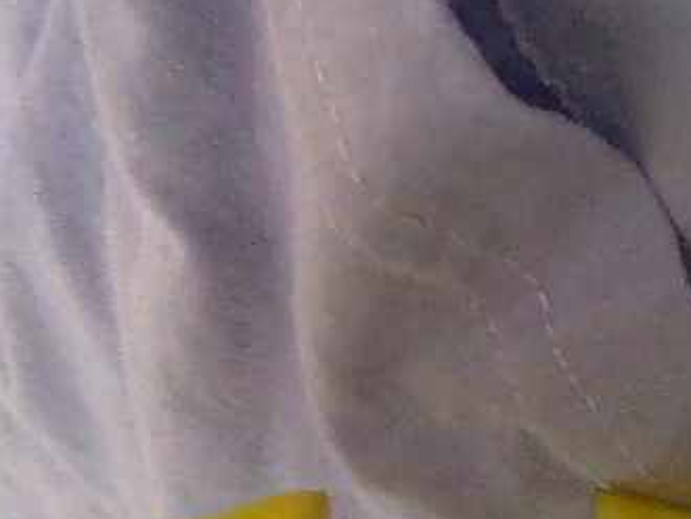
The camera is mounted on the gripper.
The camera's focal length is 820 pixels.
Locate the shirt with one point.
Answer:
453,291
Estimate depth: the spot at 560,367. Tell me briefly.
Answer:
Roughly 8.3 cm.
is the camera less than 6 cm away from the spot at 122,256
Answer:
no
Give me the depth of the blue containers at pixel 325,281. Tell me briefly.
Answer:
I'd need a view that shows the blue containers, and this one doesn't.
